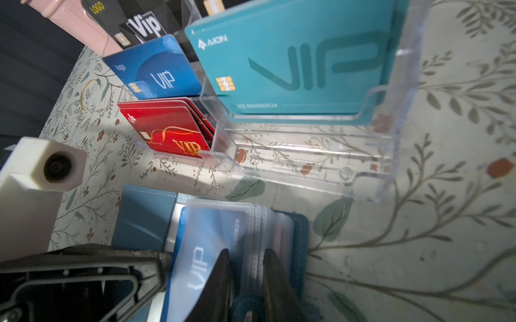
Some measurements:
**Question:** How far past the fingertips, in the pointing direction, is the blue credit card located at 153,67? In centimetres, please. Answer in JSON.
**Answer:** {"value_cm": 7.9}

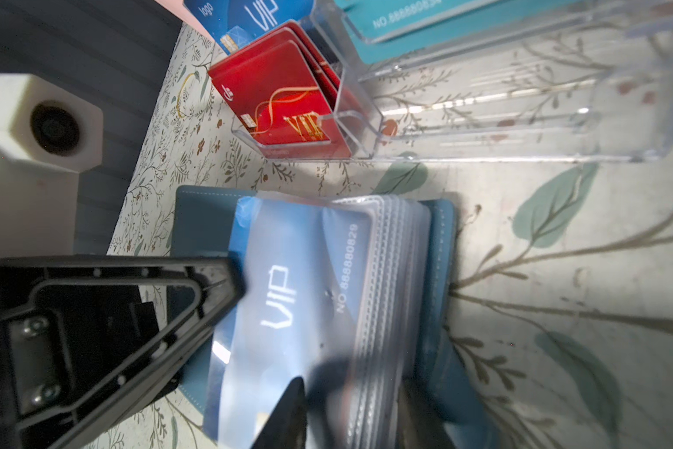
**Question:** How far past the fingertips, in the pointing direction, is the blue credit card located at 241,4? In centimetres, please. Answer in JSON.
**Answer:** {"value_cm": 10.8}

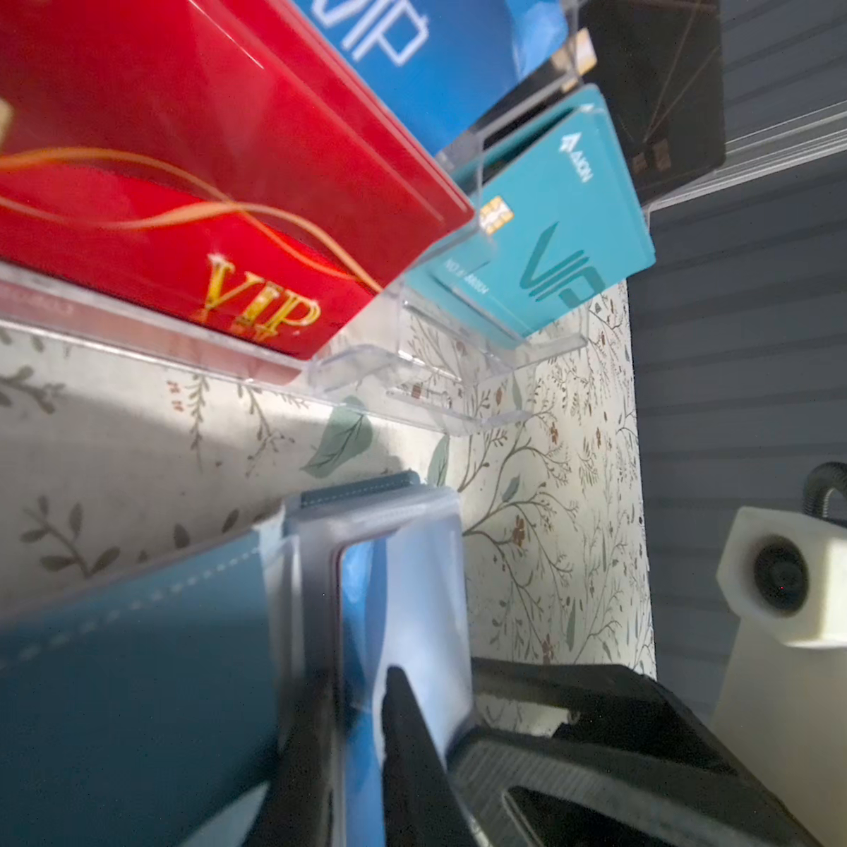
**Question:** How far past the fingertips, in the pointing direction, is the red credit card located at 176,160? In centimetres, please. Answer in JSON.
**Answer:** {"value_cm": 1.5}

